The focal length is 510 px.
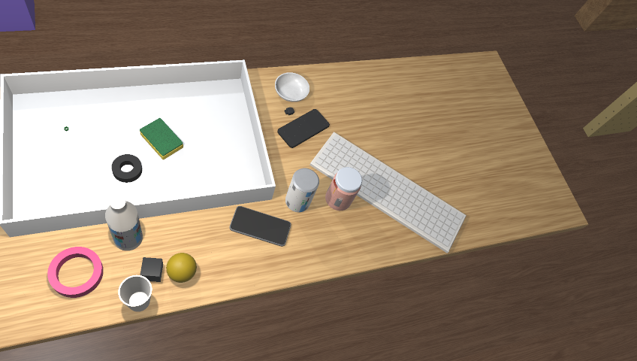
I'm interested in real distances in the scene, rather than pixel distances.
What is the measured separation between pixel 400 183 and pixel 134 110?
741mm

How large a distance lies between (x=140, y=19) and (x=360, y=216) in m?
1.91

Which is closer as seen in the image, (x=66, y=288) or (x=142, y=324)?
(x=66, y=288)

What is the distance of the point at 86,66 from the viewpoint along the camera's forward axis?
2449 mm

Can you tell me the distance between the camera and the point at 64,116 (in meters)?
1.30

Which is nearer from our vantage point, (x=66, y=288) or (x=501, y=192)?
(x=66, y=288)

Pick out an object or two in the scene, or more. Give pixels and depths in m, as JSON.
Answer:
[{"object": "bowl", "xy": [291, 86], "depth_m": 1.501}, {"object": "phone", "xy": [260, 226], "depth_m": 1.268}, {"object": "sponge", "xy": [161, 138], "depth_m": 1.304}]

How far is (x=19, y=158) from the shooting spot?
4.025 feet

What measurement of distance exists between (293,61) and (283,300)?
50.90 inches

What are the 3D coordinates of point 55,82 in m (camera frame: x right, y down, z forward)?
(-0.670, -0.250, 1.304)

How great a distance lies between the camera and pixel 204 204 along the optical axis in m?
1.24

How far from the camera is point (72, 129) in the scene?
1291mm

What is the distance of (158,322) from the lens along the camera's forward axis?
6.461 ft

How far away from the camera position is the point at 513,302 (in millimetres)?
2327

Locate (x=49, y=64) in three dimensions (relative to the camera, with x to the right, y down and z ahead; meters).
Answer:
(-1.271, -0.548, 2.412)

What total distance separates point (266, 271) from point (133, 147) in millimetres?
465

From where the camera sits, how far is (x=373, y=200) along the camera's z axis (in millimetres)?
1364

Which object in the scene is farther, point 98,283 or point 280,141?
point 280,141
